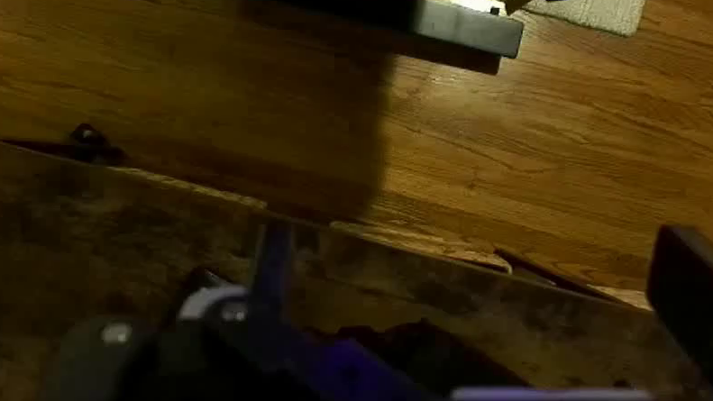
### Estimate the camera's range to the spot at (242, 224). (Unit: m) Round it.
0.7 m

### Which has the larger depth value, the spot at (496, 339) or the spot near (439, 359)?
the spot at (496, 339)

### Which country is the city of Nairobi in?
Kenya

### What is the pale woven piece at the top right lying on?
It is lying on the wooden floor.

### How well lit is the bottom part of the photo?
Poorly, it's very dark

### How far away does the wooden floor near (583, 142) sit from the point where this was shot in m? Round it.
1.5 m

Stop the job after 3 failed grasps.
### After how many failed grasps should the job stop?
3 failed grasps

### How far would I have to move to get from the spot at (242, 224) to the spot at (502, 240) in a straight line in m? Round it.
0.9 m

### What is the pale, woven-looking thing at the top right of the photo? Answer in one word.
Rug

